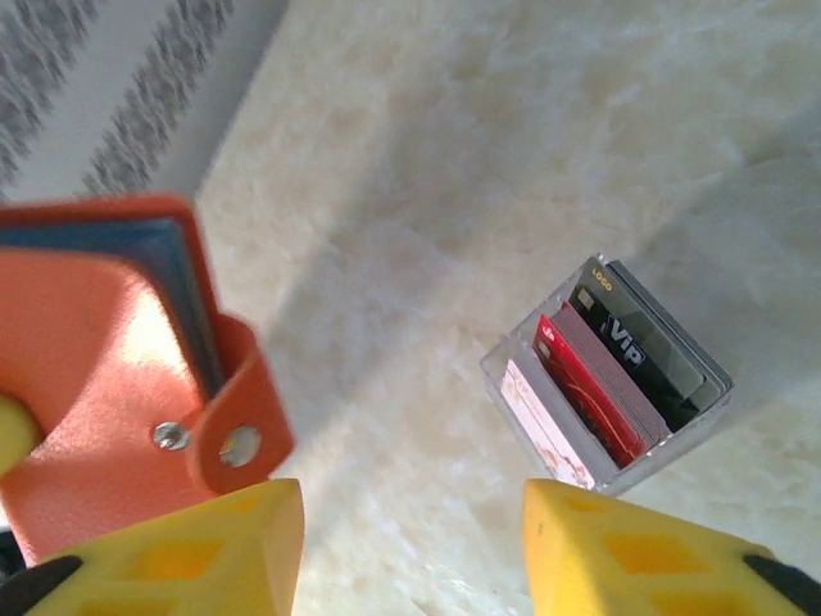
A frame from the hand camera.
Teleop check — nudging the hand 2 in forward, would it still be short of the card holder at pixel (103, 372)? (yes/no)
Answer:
no
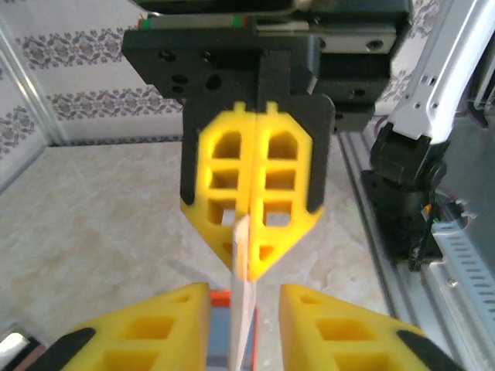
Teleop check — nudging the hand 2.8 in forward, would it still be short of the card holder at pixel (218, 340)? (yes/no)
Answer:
yes
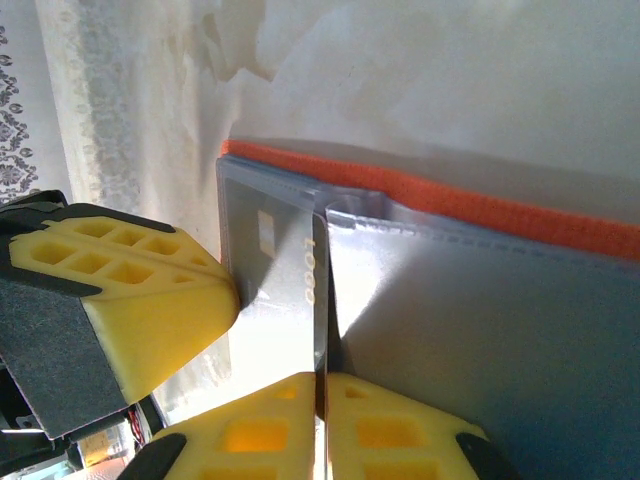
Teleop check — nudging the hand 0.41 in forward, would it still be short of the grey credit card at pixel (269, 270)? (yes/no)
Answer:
yes
